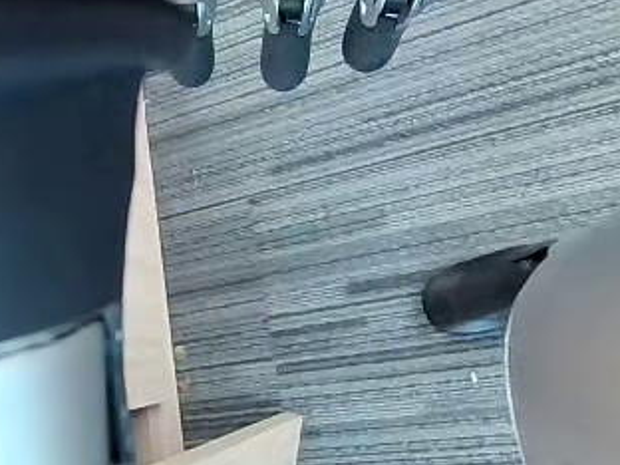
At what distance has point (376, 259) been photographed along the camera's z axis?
653 millimetres

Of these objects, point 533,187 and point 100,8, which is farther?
point 533,187

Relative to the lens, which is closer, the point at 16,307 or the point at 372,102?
the point at 16,307

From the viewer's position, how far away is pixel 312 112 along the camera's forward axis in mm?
692

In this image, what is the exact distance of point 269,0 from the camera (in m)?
0.16

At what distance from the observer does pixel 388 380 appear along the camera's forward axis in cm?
63.2

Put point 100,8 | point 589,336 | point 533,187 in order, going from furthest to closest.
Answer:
point 533,187
point 589,336
point 100,8

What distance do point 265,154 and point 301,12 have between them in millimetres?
536

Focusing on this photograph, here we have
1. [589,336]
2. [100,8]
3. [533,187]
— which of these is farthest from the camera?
[533,187]

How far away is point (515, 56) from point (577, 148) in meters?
0.11

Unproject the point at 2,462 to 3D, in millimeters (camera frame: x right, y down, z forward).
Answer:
(-27, 20, 49)

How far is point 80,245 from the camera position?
1.97 inches

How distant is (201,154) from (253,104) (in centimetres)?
8.6

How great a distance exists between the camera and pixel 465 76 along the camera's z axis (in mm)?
658

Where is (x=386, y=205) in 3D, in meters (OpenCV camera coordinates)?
(0.077, -0.029, 0.658)

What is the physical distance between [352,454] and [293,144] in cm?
33.7

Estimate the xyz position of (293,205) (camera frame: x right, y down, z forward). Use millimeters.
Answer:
(-20, -31, 683)

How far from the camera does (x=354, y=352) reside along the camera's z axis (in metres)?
0.64

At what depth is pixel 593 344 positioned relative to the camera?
0.607 ft

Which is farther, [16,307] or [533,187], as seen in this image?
[533,187]

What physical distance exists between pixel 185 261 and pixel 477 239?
31.7 cm

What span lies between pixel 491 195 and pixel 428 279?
10.2 cm

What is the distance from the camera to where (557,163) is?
62.6 centimetres
